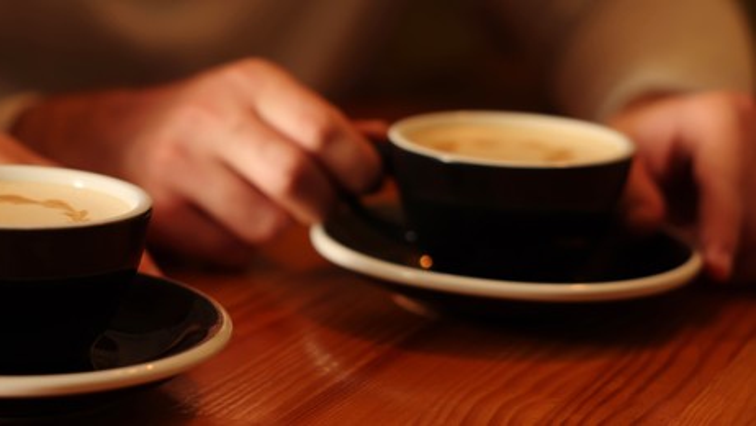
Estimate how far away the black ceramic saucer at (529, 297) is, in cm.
95.3
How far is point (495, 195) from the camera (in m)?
0.952
